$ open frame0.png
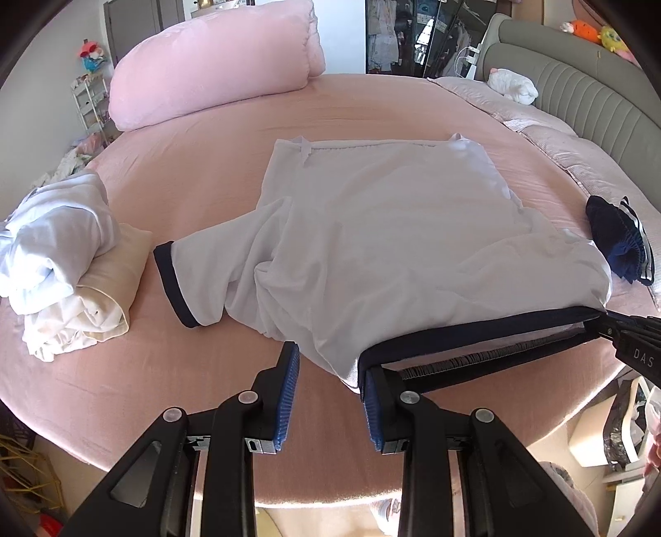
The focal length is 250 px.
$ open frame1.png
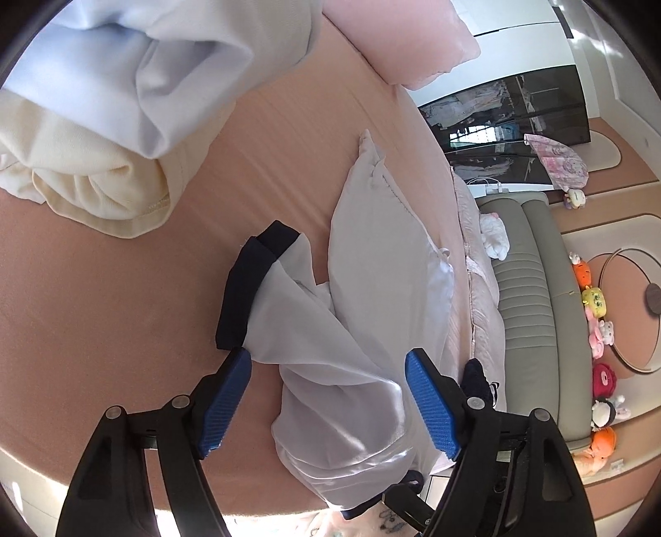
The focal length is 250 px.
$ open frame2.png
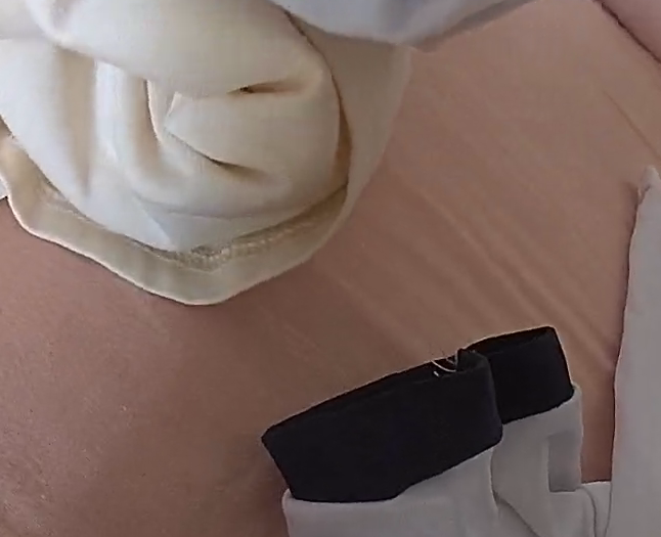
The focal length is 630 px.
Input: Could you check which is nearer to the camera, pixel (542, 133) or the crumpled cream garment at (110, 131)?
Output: The crumpled cream garment at (110, 131)
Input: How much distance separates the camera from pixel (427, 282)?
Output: 0.191m
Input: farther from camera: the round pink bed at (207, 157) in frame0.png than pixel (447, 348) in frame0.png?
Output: Yes
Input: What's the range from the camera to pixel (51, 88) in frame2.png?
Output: 0.111m
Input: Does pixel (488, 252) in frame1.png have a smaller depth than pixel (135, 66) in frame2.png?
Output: No
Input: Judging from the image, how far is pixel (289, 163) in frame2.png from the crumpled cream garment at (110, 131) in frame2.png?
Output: 0.040m
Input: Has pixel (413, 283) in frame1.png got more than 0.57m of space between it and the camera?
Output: No
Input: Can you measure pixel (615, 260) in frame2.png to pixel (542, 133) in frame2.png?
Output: 0.084m
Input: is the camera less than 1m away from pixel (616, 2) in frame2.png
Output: Yes
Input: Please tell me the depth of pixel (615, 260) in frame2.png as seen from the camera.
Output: 0.286m
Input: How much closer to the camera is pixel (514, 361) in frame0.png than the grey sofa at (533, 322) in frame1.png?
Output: 0.766m
